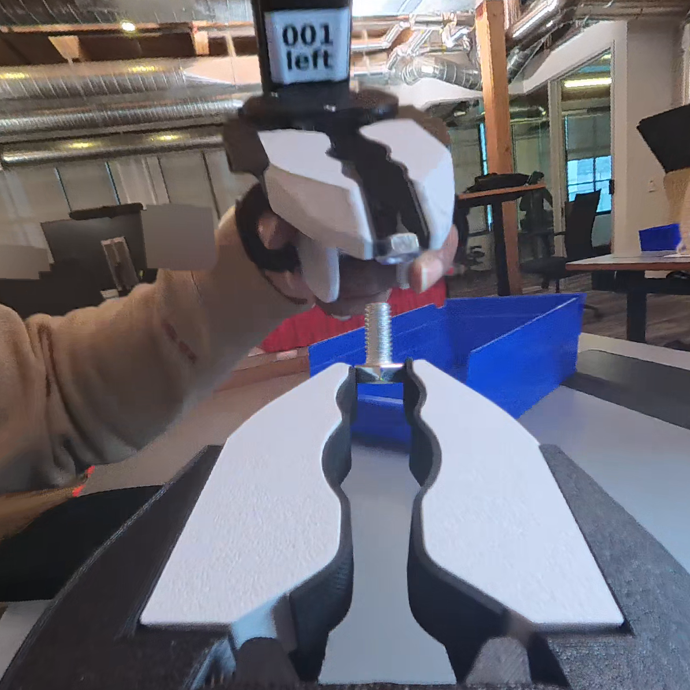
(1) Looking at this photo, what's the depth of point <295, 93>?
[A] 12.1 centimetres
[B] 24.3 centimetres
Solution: [B]
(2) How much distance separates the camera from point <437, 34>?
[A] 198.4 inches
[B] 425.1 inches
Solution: [A]
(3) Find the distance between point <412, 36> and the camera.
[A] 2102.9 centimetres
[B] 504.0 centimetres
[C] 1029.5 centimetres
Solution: [B]
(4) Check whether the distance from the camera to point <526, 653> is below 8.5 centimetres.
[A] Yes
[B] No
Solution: [A]
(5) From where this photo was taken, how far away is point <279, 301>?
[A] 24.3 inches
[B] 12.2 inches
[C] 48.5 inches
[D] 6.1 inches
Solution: [B]
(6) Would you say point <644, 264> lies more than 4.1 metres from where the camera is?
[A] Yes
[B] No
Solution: [B]
